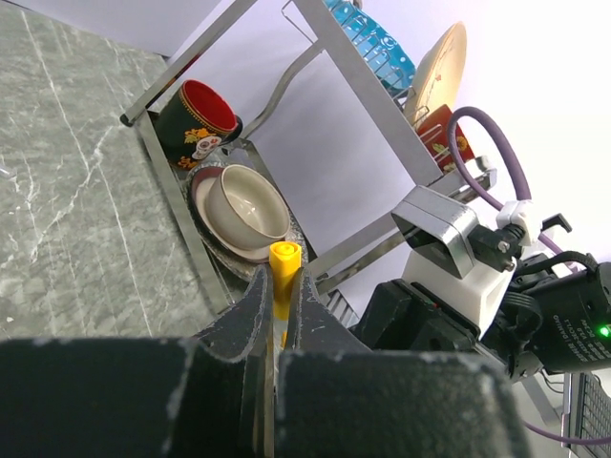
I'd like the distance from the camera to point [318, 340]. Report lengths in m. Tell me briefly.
About 0.079 m.
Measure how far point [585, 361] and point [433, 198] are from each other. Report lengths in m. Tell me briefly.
Estimated: 0.129 m.
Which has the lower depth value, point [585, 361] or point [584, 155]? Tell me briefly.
Looks like point [585, 361].
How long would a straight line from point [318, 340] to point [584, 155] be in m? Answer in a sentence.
It comes to 0.789 m.
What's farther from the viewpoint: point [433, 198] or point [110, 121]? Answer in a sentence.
My answer is point [110, 121].
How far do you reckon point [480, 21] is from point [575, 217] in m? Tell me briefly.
Roughly 0.404 m in a straight line.
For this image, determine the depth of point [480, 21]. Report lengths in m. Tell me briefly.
Looks like 0.686 m.
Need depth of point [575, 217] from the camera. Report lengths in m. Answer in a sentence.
It's about 0.687 m away.
